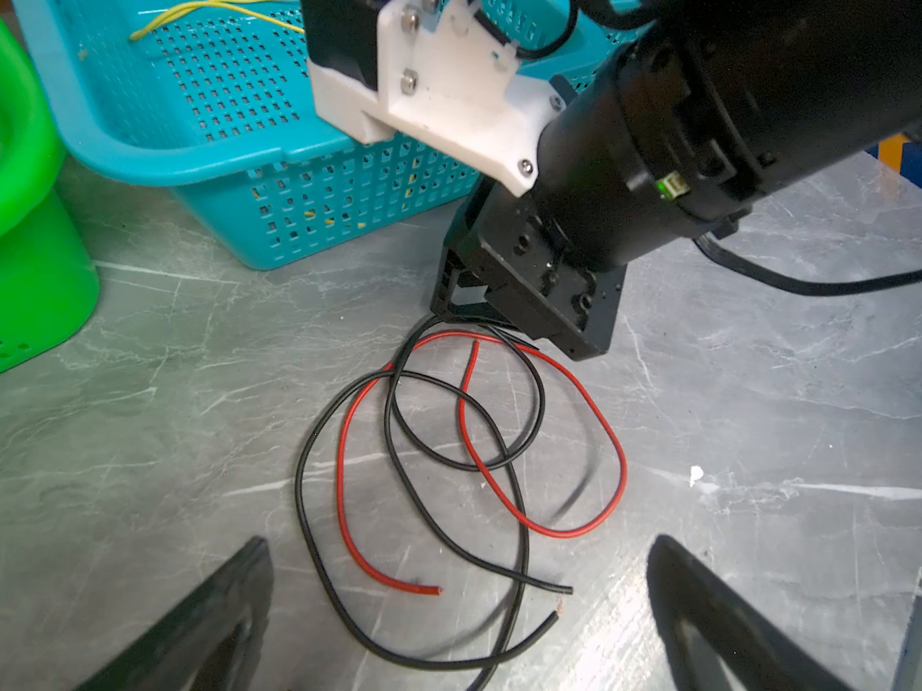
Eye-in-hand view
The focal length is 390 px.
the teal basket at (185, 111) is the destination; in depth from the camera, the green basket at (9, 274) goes farther
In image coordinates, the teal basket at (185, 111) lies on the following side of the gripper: left.
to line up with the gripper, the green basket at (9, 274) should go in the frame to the right.
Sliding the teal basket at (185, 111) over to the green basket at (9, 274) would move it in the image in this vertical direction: down.
